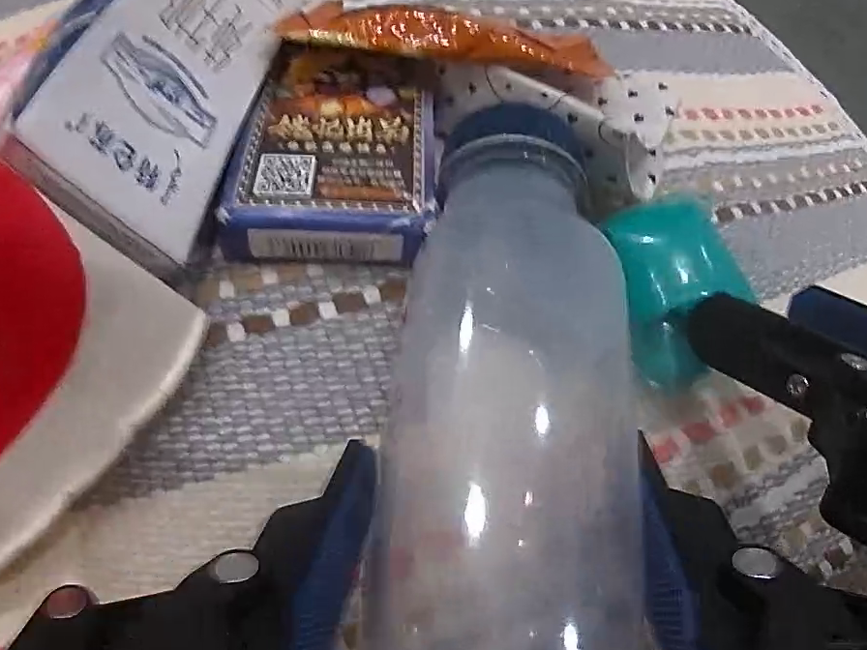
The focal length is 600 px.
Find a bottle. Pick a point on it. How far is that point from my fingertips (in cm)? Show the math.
Where the fingertips would meet: at (496, 460), depth ~ 13.1 cm
Bottle: at (507, 495), depth ~ 9.3 cm
Ahead = object depth - fingertip depth = 9.3 - 13.1 = -3.8 cm
Right of the fingertips ~ 0.2 cm
Down from the fingertips ~ -0.4 cm
Straight-line distance = sqrt(ahead**2 + right**2 + down**2) = sqrt((-3.8)**2 + 0.2**2 + (-0.4)**2) = 3.8 cm
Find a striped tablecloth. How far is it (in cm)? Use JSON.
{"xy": [740, 168], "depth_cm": 23.6}
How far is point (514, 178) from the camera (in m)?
0.14
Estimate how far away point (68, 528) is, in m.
0.11
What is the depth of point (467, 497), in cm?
9.3
